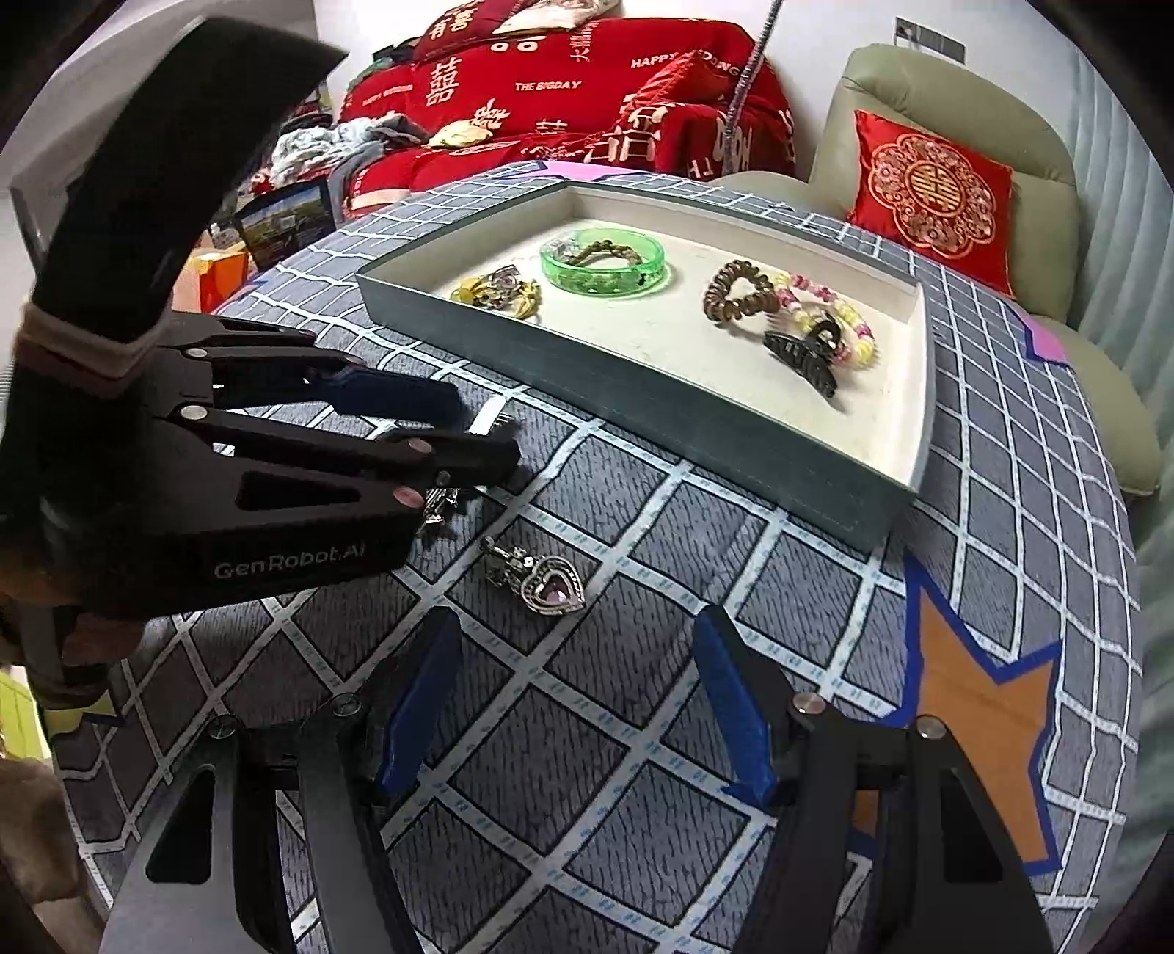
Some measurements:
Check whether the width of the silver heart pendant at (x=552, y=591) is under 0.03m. yes
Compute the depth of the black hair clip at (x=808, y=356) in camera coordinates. 0.175m
